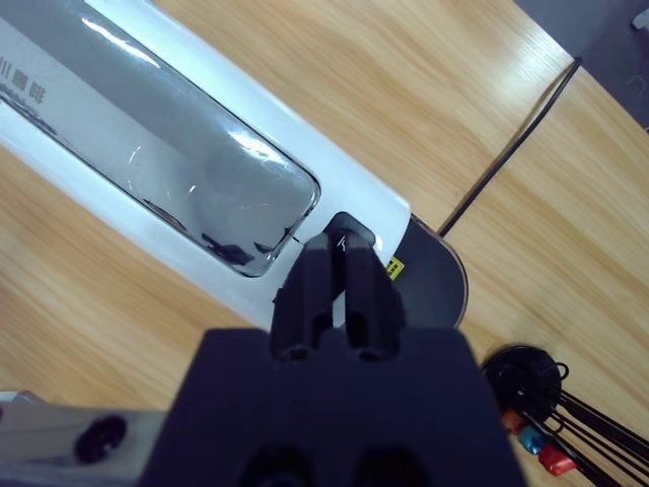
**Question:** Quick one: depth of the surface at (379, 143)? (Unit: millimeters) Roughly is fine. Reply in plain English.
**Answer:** Measured from the camera, the surface at (379, 143) is 338 millimeters away.

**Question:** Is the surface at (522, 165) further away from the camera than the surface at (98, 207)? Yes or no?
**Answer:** Yes.

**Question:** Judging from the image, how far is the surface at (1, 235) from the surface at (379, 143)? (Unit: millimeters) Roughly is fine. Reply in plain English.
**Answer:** The distance of the surface at (1, 235) from the surface at (379, 143) is about 425 millimeters.

